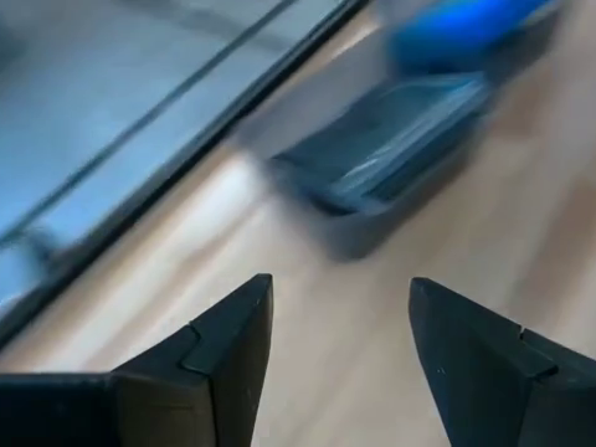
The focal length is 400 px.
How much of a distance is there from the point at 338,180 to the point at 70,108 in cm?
214.1

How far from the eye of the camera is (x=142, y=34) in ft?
7.524

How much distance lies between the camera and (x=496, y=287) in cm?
29.9

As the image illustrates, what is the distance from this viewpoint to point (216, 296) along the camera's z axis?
0.348m

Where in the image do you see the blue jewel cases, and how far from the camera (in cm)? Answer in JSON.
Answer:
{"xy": [467, 19], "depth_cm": 37.1}

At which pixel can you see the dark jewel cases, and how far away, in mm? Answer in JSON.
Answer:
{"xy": [400, 114], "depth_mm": 330}

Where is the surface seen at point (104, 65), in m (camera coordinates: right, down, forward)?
(-1.028, -0.844, 2.175)

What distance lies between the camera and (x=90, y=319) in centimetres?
36.2

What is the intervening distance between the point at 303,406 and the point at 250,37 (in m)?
2.183

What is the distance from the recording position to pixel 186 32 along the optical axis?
2.231 metres

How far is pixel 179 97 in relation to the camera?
1.953m

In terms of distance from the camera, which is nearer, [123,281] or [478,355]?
[478,355]

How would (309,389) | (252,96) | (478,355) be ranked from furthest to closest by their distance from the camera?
(252,96)
(309,389)
(478,355)

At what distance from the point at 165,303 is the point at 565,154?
37.9 cm

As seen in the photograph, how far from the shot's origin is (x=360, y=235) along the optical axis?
348 millimetres

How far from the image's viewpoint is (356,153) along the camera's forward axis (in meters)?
0.312

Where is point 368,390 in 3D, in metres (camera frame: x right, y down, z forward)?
(0.050, 0.118, 0.281)

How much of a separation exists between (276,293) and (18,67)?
2683mm

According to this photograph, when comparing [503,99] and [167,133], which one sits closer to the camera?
[503,99]
